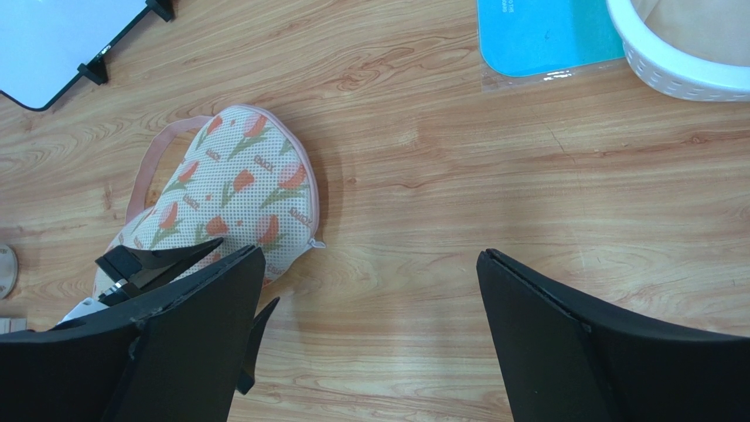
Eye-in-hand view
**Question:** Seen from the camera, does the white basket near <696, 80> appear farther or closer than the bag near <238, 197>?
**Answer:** Closer

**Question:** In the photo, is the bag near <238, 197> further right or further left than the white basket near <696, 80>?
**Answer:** Left

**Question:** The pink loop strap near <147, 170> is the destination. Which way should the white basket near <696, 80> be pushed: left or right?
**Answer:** Left

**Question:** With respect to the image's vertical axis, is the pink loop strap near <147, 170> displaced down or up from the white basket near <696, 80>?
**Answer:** Down

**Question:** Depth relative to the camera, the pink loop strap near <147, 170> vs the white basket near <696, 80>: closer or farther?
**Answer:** Farther

